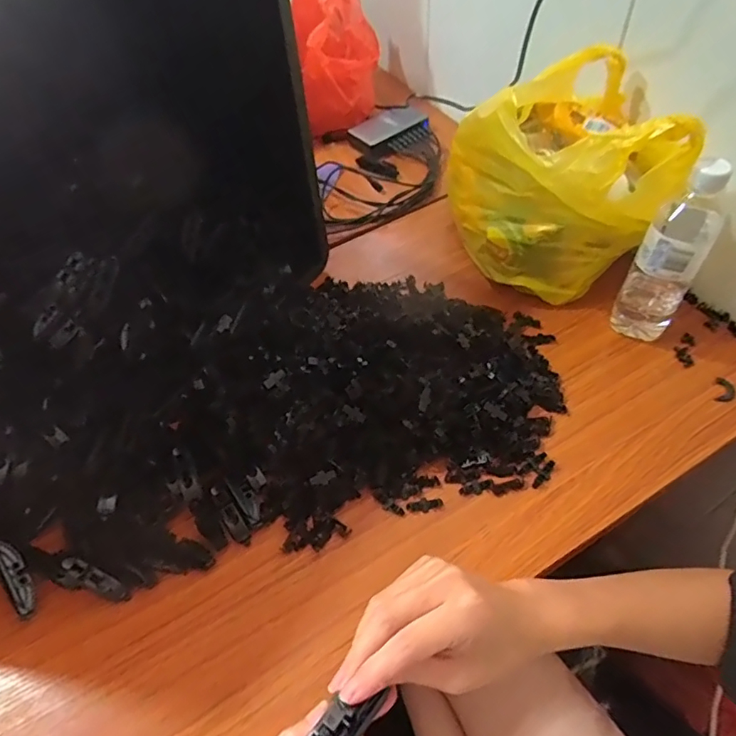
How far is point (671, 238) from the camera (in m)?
0.519
